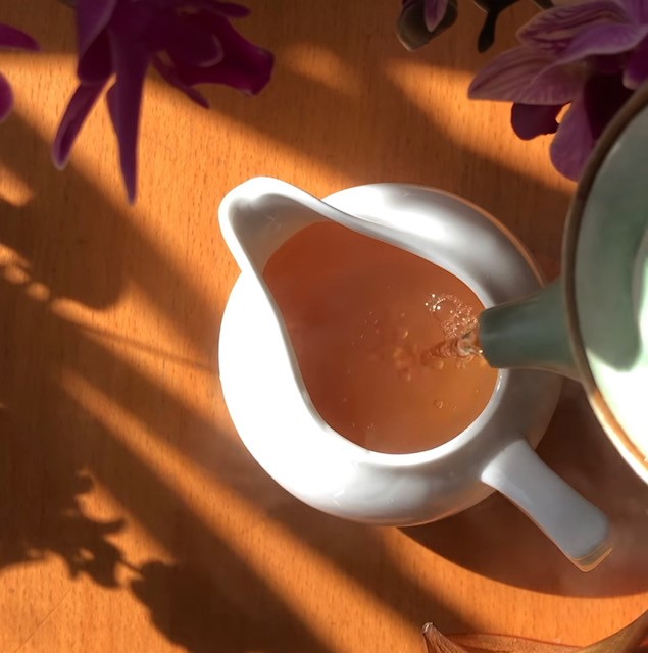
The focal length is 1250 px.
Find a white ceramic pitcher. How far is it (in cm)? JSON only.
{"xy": [348, 462], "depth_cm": 33.5}
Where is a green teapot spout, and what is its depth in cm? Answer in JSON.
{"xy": [529, 334], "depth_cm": 27.9}
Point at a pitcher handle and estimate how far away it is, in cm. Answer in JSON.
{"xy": [551, 504], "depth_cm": 31.3}
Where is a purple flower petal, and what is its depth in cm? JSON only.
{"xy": [127, 102], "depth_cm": 24.8}
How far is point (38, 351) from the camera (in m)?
0.409
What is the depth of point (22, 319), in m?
0.410
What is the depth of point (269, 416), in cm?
35.0
